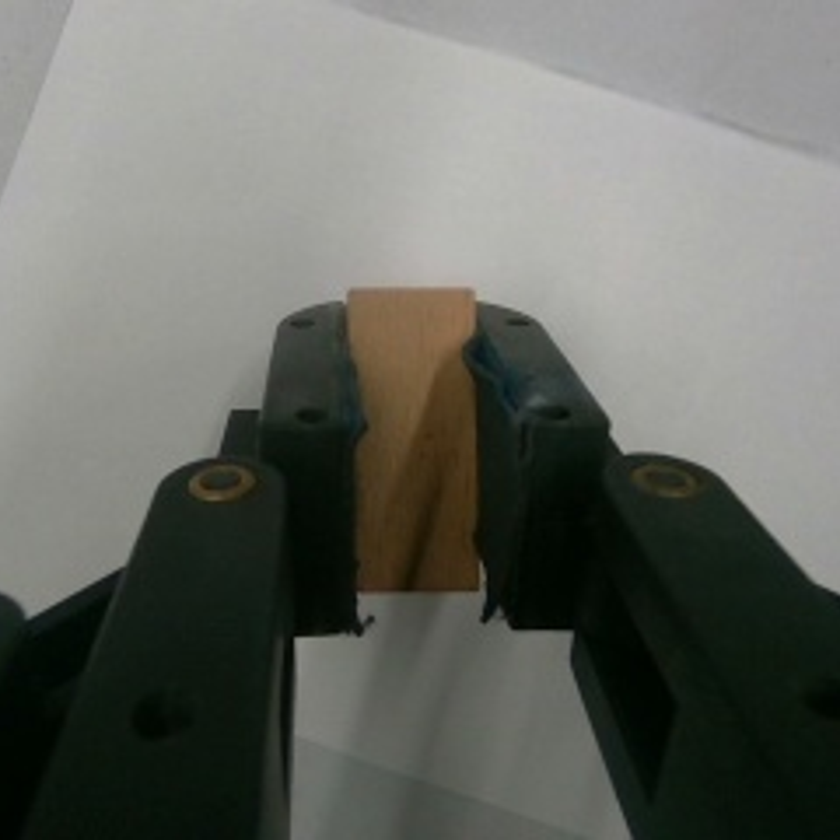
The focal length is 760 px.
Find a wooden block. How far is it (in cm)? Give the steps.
Location: (411, 323)
Opposite edges: (410, 291), (414, 588)
Apparent size = sqrt((414 - 410)**2 + (588 - 291)**2) = 297 px
True size ~ 3.9 cm
Depth = focal length * true size / apparent size = 760 * 3.9 / 297 = 10.0 cm
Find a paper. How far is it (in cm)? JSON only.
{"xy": [285, 152], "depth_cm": 11.4}
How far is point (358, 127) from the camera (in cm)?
11.4
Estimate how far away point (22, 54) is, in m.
0.12
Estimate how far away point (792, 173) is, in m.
0.11
